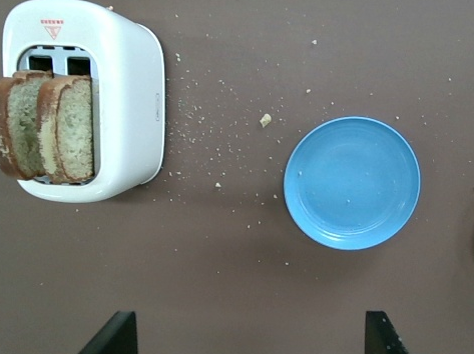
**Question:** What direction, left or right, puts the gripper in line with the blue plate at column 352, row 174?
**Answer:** right

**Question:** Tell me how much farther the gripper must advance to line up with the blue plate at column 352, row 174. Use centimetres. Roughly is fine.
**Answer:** 42 centimetres

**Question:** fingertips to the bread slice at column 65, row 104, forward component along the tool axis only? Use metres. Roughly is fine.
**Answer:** 0.22 metres

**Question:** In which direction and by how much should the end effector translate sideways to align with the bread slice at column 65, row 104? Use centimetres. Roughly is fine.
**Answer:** 19 centimetres left

